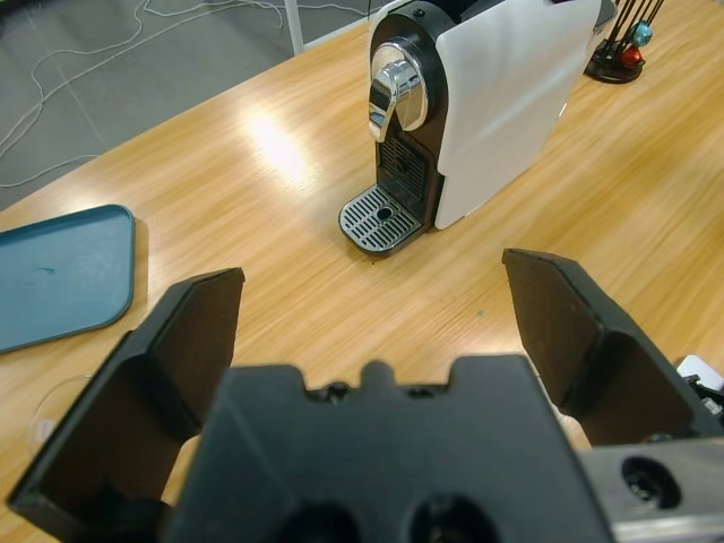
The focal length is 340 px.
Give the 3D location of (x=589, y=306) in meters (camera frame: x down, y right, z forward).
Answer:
(0.003, 0.052, 0.080)

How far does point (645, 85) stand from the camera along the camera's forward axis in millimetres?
519

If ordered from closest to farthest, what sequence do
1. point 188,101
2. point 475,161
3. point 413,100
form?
point 413,100, point 475,161, point 188,101

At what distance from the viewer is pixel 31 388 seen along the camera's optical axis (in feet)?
1.135

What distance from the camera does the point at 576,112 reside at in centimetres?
49.5

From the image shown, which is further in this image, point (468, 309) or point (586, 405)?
point (468, 309)

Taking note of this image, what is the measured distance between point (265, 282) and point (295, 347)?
0.090 metres

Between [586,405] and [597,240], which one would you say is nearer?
[586,405]

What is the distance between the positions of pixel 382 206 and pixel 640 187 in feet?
1.122

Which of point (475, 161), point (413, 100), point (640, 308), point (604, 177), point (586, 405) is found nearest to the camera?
point (586, 405)

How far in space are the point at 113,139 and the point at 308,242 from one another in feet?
5.816

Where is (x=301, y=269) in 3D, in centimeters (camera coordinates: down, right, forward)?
(-2.8, -8.1, 39.8)

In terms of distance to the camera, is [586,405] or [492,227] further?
[492,227]

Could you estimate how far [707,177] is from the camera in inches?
17.29

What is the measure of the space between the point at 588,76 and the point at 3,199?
2.211 meters

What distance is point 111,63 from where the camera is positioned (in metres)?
1.846

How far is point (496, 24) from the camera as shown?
0.773 feet

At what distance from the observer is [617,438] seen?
0.076 m

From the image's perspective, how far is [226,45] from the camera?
6.163 feet

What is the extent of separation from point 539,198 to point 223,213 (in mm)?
408

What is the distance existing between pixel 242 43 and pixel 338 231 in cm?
208.8

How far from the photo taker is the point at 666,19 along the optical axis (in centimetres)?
59.9

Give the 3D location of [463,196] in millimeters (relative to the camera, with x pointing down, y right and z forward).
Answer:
(-109, 105, 376)
